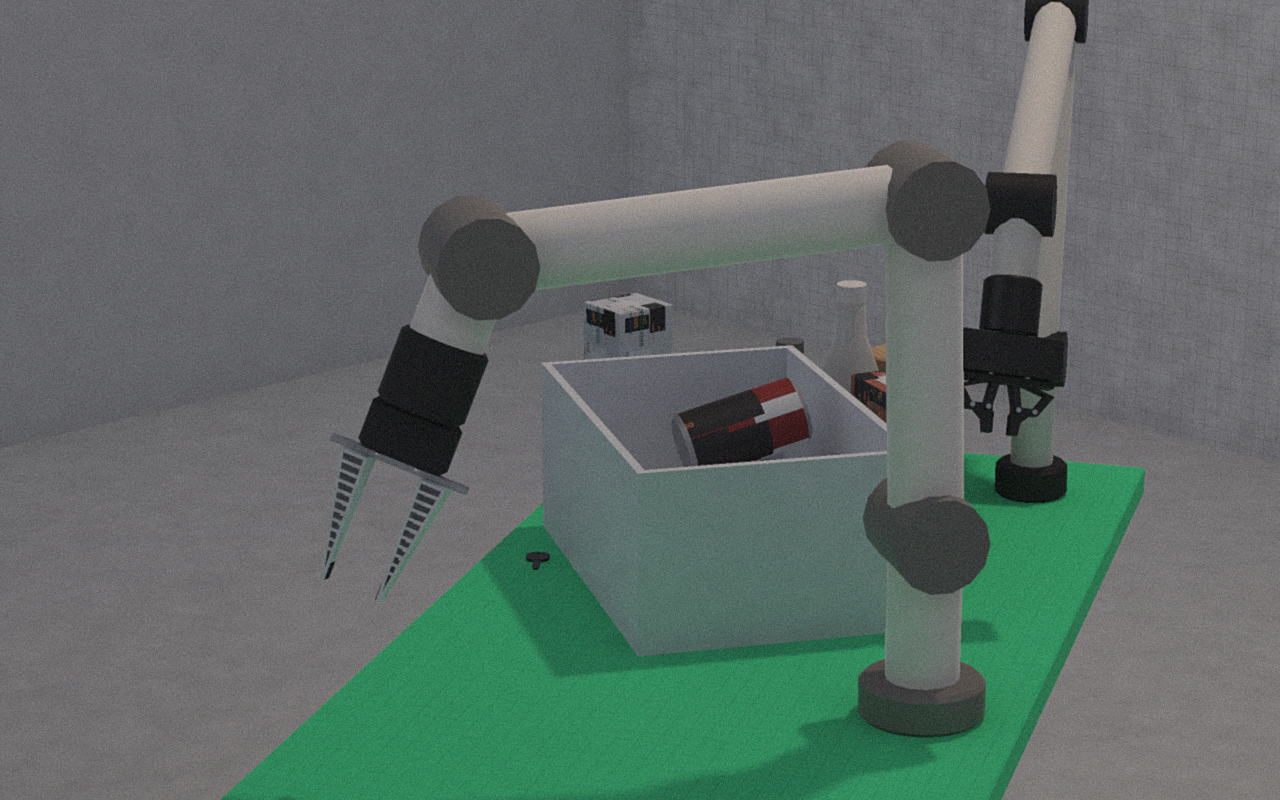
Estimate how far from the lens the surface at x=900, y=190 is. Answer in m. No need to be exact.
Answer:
2.3 m
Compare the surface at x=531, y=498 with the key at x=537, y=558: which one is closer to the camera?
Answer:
The key at x=537, y=558
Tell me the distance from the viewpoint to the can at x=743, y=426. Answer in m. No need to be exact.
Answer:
2.8 m
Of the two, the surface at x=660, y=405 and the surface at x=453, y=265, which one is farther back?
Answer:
The surface at x=660, y=405
